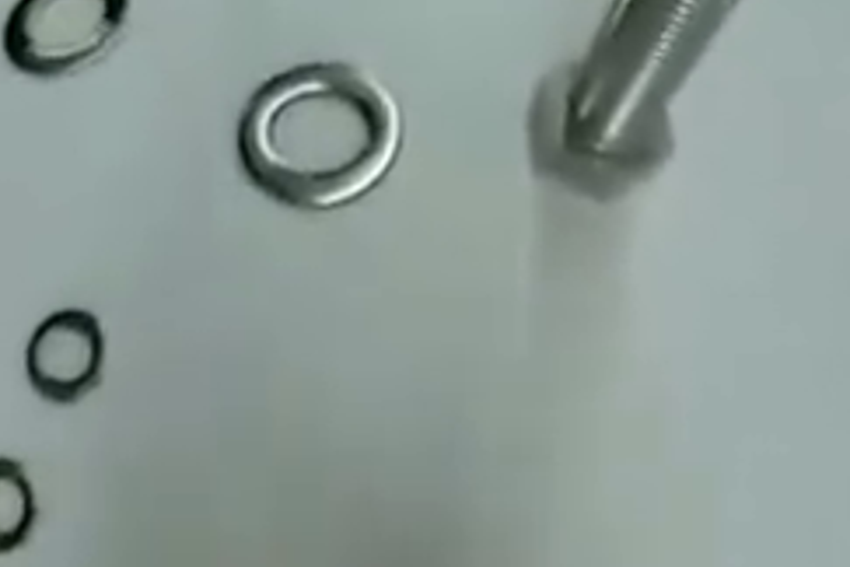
Which side of the silver washer at [320, 190], left or right, should a spoon go if it must sit between the silver washer at [320, 190] and the large bolt at [599, 113] in the picture?
(A) right (B) left
A
If the image were rotated 180 degrees, which side of the small washer at [71, 323] would the silver washer at [320, 190] be on, right or left?
(A) right (B) left
B
With a gradient filter shading the lower part of the frame, which of the small washer at [71, 323] or the silver washer at [320, 190] receives heavier shading?
(A) the small washer (B) the silver washer
A
Scanning this photo from top to bottom, which of the large bolt at [599, 113] or the small washer at [71, 323] do you reach last?
(A) the small washer (B) the large bolt
A
Starting above the small washer at [71, 323], does the gripper need to move right in the image to reach the large bolt at [599, 113]?
(A) yes (B) no
A
